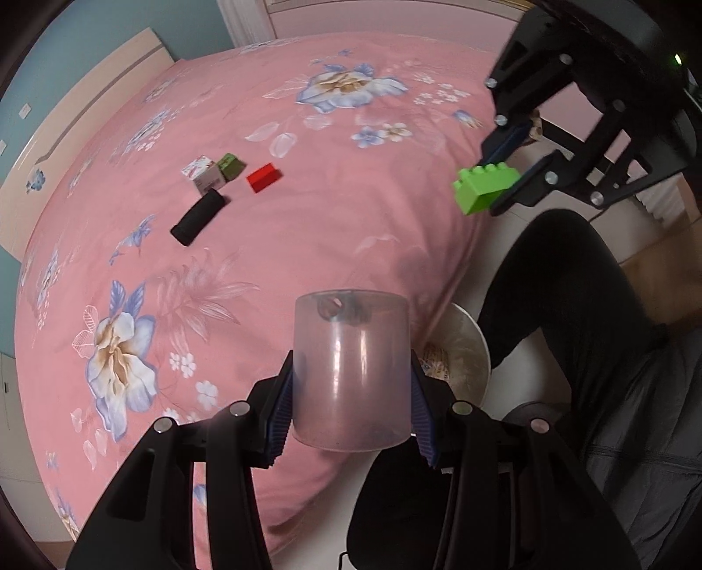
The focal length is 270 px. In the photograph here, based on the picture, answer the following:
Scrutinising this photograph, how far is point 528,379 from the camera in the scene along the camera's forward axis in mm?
641

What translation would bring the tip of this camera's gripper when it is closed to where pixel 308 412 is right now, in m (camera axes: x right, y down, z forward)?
(-0.015, 0.006, -0.049)

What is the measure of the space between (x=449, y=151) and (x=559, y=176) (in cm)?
24.1

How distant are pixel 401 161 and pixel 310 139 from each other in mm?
139

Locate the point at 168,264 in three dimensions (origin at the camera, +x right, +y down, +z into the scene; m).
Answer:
(-0.247, -0.036, 0.295)

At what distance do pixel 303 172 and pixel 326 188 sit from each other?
5.0cm

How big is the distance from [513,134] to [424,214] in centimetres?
16.4

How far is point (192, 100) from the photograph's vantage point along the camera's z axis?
0.544 metres

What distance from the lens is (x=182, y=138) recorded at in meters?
0.436

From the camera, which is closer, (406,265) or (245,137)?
(406,265)

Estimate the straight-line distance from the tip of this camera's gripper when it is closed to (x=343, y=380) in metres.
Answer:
0.050

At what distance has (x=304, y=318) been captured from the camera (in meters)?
0.093

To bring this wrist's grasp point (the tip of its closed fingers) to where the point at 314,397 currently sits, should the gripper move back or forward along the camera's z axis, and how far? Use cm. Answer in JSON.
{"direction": "back", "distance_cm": 4.9}

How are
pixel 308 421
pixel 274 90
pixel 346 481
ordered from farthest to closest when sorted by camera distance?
1. pixel 346 481
2. pixel 274 90
3. pixel 308 421

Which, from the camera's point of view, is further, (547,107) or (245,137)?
(547,107)

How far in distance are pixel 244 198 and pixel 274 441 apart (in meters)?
0.320

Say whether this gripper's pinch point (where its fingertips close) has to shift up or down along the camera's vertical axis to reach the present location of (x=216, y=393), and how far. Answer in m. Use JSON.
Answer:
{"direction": "down", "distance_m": 0.062}

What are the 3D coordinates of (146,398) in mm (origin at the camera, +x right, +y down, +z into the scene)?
(-242, 125, 225)

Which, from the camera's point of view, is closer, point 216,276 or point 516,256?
point 216,276

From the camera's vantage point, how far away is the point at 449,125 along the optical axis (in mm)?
323

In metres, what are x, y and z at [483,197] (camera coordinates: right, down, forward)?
(0.071, -0.051, 0.128)

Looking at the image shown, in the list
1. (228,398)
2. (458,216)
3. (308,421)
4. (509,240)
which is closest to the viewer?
(308,421)

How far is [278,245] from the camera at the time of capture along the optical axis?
270 millimetres

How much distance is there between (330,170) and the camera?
0.304 m

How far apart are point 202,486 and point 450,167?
1.502 feet

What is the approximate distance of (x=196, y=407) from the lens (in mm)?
215

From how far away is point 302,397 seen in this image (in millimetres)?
85
